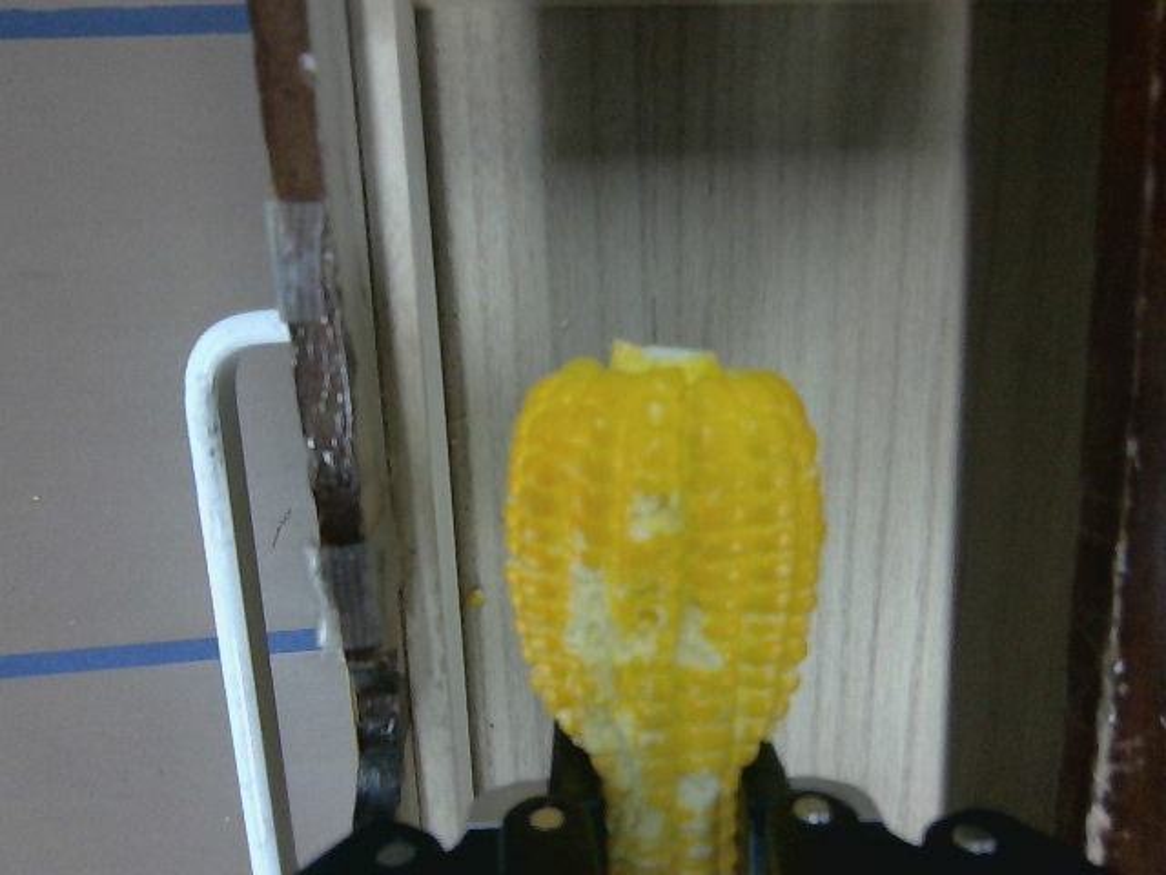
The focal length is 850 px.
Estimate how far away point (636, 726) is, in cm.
11.9
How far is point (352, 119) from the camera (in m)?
0.139
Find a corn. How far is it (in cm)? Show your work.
Position in the image: (665, 564)
Edges: (509, 597), (810, 627)
Span in pixels = √((810 − 509)² + (627 − 597)²) = 302 px
Actual span ≈ 4.3 cm
Depth = focal length × actual span / span in pixels = 850 × 4.3 / 302 = 12.1 cm
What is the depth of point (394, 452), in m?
0.159
